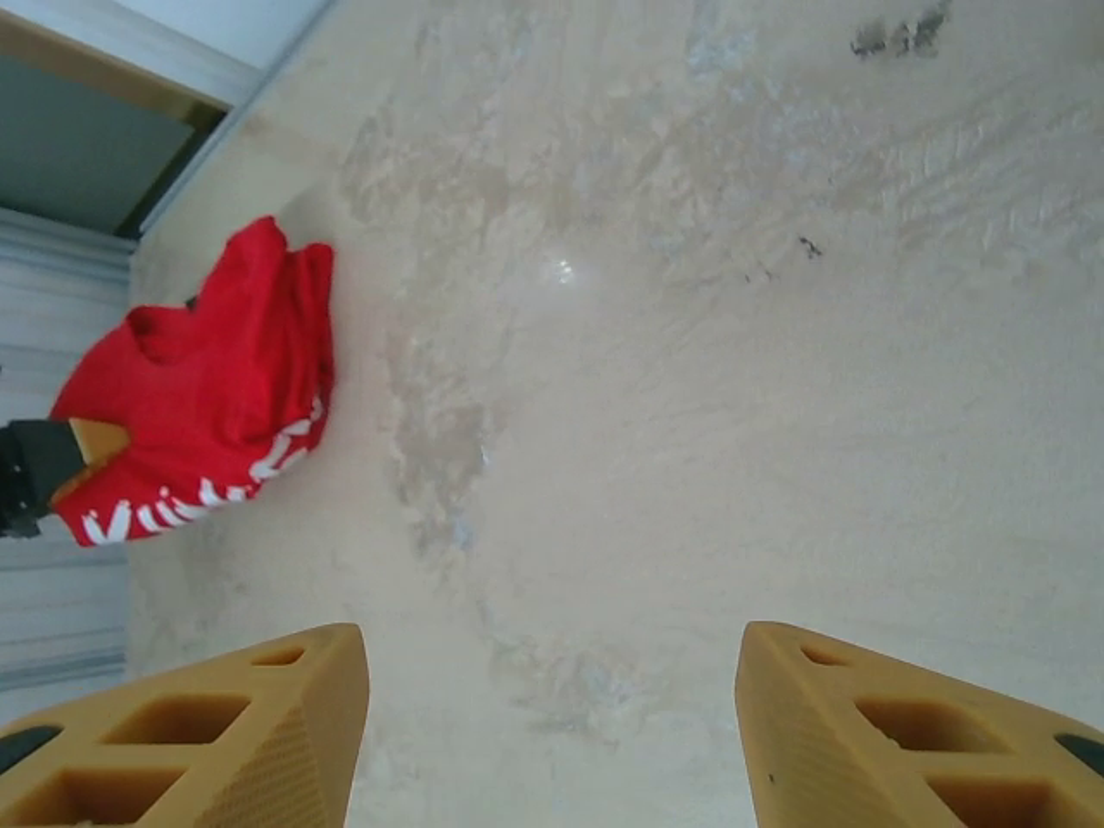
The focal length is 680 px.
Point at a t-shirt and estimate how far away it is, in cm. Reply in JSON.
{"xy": [190, 414], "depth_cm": 45.2}
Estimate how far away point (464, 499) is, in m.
0.35
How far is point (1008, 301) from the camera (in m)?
0.20
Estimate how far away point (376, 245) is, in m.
0.43
